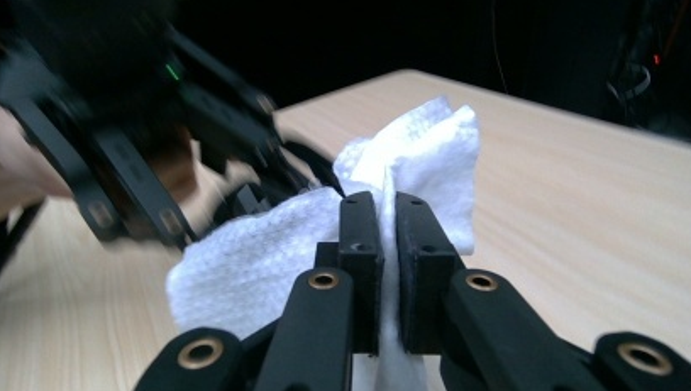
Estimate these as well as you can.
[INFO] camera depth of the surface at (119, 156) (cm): 13.5
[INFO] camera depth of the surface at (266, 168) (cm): 16.1
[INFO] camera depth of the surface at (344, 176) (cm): 12.9
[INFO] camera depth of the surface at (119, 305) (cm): 27.4
